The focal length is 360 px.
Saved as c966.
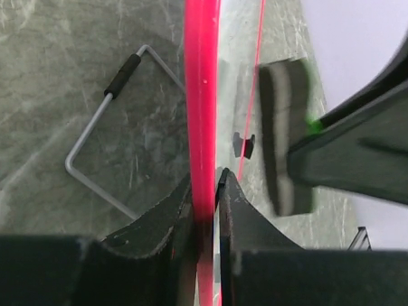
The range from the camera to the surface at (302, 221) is 553 millimeters.
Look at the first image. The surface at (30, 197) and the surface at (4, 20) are 117 millimeters apart.
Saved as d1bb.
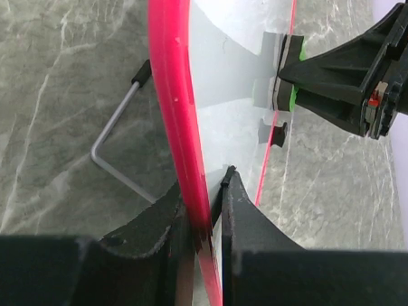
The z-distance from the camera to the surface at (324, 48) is 563 millimeters.
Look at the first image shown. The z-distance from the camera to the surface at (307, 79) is 152 millimeters.
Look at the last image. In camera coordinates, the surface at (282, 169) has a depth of 433 millimeters.
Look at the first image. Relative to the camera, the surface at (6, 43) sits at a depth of 233 millimeters.
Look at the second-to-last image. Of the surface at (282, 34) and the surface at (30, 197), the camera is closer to the surface at (30, 197).
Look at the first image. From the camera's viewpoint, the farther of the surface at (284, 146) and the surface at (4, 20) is the surface at (4, 20).
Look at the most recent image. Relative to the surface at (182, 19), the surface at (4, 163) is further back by 148 millimeters.
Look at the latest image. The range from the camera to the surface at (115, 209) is 272 millimeters.
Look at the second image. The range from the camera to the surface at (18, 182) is 227 millimeters.
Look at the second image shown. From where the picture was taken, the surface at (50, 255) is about 36 millimeters away.
